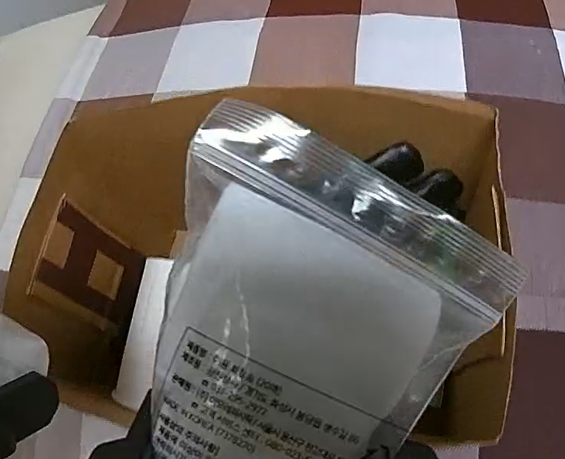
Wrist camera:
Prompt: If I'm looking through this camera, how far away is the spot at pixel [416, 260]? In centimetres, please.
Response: 8.8 cm

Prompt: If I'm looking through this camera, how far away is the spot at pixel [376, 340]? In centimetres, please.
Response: 9.0 cm

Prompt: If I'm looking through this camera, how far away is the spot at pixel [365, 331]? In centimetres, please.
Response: 9.0 cm

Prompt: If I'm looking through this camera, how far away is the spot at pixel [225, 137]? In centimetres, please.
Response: 9.2 cm

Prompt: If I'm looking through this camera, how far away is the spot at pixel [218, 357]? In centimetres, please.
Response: 9.1 cm

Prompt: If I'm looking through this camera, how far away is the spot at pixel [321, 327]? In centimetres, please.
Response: 9.1 cm

